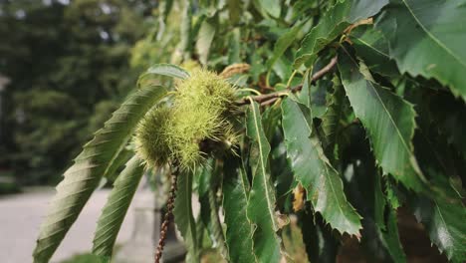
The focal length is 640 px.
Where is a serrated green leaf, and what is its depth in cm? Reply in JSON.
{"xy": [383, 123], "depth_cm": 44.7}
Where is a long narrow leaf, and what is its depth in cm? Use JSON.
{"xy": [116, 208], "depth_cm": 54.4}
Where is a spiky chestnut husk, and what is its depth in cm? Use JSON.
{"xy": [189, 123], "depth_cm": 51.6}
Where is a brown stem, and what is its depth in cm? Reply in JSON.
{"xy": [295, 89], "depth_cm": 56.8}
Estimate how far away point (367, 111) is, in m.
0.466
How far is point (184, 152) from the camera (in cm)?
52.1
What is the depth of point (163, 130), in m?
0.522
